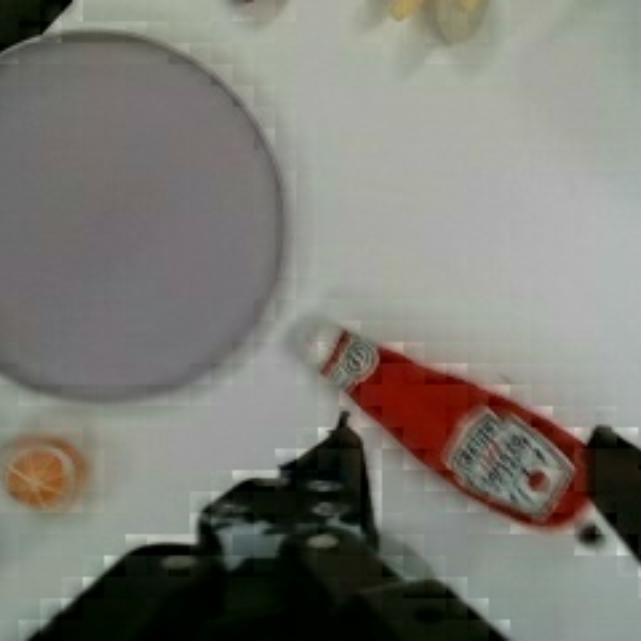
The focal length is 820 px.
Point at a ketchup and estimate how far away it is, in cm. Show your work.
Pixel: (498, 450)
Edges: (427, 467), (469, 383)
Apparent size = √((469 − 427)² + (467 − 383)²) = 94 px
Actual size ≈ 6.1 cm
Depth = focal length × actual size ÷ apparent size = 820 × 6.1 ÷ 94 = 53.2 cm
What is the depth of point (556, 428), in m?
0.53
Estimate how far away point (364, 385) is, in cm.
54.6
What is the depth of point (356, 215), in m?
0.57
